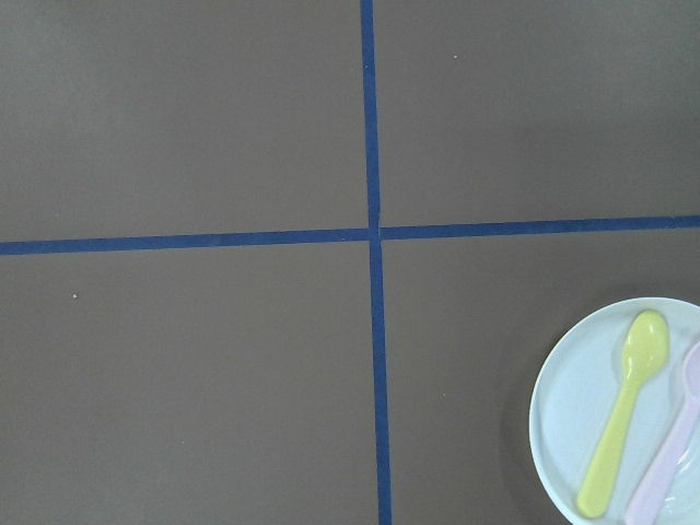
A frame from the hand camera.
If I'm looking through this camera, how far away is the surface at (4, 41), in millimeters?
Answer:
About 402 mm
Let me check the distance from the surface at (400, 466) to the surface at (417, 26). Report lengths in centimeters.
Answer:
About 34.5 cm
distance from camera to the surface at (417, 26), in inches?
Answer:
About 15.9 in
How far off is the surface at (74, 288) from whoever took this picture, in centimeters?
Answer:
About 39.4 cm
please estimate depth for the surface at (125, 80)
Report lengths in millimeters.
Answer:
About 401 mm
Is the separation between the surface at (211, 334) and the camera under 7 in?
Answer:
No
